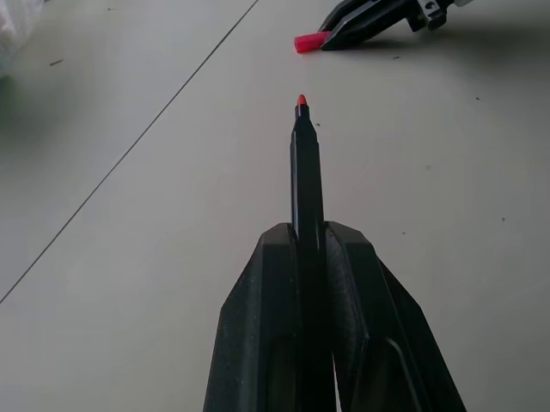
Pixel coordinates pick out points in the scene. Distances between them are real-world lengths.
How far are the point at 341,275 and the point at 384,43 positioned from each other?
25.5 cm

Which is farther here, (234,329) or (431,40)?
(431,40)

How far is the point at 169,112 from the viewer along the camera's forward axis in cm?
26.0

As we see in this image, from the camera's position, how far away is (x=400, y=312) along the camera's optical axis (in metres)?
0.06

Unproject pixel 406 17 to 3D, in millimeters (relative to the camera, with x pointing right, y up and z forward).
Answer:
(99, 144, 253)

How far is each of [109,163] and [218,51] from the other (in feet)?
0.44

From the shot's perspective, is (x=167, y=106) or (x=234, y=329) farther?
(x=167, y=106)

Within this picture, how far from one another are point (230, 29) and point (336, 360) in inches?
12.08

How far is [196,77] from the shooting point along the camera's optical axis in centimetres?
27.7

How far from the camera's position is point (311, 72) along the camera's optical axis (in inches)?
10.31

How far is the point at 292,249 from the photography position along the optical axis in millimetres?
74

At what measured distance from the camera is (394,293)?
67 millimetres

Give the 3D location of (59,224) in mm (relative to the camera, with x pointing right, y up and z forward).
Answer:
(-140, -11, 219)

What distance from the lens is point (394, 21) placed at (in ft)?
0.83

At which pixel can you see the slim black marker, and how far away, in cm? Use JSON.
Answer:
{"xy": [306, 172], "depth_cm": 10.0}

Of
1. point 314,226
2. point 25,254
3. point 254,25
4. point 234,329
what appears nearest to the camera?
point 234,329

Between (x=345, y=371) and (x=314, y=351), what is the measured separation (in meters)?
0.01

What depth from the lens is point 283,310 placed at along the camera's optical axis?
0.06m
